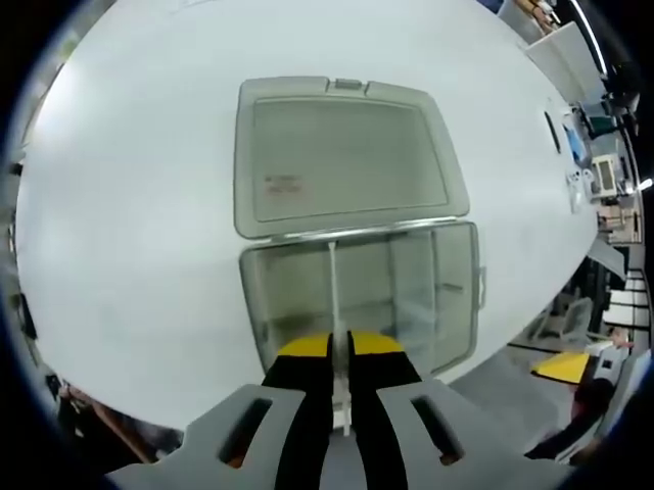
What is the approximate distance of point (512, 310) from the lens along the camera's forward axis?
0.724 feet

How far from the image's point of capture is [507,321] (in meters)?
0.218

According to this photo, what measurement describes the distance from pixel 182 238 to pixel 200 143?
76 millimetres

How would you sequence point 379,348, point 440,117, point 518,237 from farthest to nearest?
1. point 518,237
2. point 440,117
3. point 379,348

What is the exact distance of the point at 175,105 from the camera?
0.128 m

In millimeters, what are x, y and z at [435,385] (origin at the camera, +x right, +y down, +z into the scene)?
(34, 50, 55)

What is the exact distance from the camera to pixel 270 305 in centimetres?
15.0

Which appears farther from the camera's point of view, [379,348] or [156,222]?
[156,222]

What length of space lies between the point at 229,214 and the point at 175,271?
6.4cm

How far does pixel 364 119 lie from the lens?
15.2cm

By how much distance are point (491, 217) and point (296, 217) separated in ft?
0.709

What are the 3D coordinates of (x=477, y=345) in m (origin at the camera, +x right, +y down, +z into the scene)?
(0.176, 0.133, 0.203)

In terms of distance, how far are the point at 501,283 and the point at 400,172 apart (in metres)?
0.198

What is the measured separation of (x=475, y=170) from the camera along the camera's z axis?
0.198m

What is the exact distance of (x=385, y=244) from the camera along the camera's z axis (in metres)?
0.171

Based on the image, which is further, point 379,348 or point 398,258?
point 398,258

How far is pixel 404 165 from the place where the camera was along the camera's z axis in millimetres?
158
